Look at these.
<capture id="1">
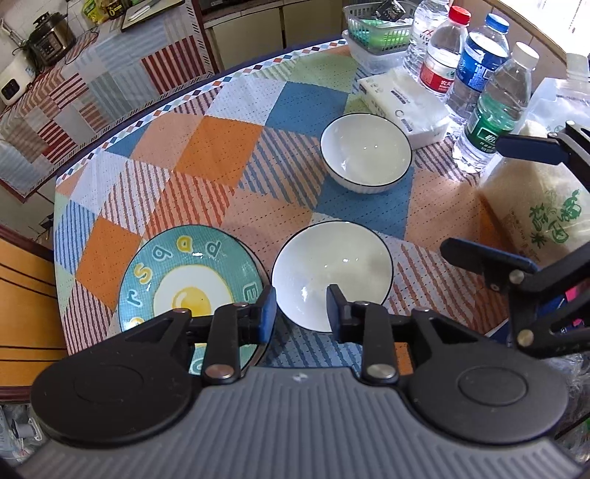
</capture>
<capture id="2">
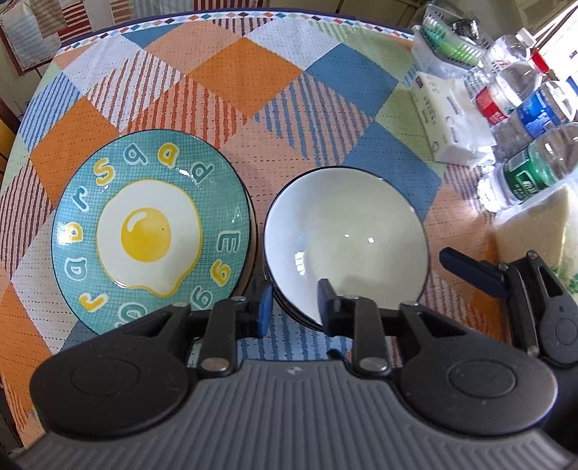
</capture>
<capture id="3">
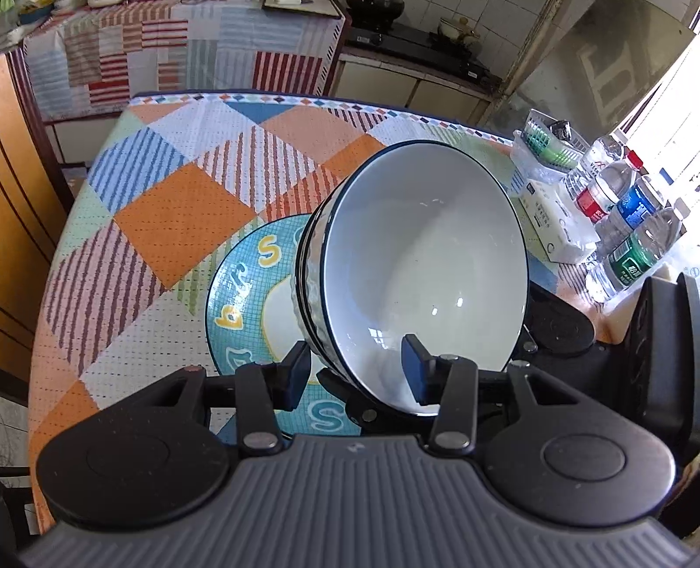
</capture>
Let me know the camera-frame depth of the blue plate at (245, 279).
Close to 25.6cm.
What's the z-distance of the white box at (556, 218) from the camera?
Roughly 42.3cm from the viewpoint.
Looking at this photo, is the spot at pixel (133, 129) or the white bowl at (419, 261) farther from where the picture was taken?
The spot at pixel (133, 129) is more distant.
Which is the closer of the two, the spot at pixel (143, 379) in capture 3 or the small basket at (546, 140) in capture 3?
It looks like the spot at pixel (143, 379) in capture 3 is nearer.
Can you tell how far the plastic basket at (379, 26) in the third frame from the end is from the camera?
It's 35.6cm away.
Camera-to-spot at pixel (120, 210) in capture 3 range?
Its depth is about 28.9cm.
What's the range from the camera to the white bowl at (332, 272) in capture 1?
That's 30.7cm.
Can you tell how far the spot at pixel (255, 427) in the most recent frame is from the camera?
The depth is 6.4cm.
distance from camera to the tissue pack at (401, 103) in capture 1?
Looks like 36.1cm.
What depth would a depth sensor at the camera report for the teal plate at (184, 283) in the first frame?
The camera is 32.0cm from the teal plate at (184, 283) in the first frame.
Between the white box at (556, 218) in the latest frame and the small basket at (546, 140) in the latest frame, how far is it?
Straight line: 16.9cm.
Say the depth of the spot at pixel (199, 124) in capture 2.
I'd say 29.1cm.
